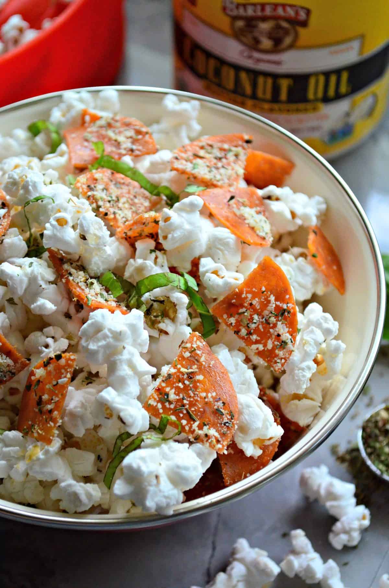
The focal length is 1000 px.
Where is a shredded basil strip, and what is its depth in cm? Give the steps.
Location: (131, 174)
Edges: (93, 144), (177, 201)
Size in pixels = sqrt((177 - 93)^2 + (201 - 144)^2) = 102 px
Physical size: about 3.9 cm
Distance = focal length * physical size / size in pixels = 1000 * 3.9 / 102 = 38.2 cm
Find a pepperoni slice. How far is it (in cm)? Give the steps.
Location: (198, 396)
Edges: (180, 347), (218, 451)
Size in pixels = sqrt((218 - 180)^2 + (451 - 347)^2) = 111 px
Physical size: about 3.5 cm
Distance = focal length * physical size / size in pixels = 1000 * 3.5 / 111 = 31.5 cm
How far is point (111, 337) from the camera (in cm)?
31.7
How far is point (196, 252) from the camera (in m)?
0.348
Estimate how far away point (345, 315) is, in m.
0.370
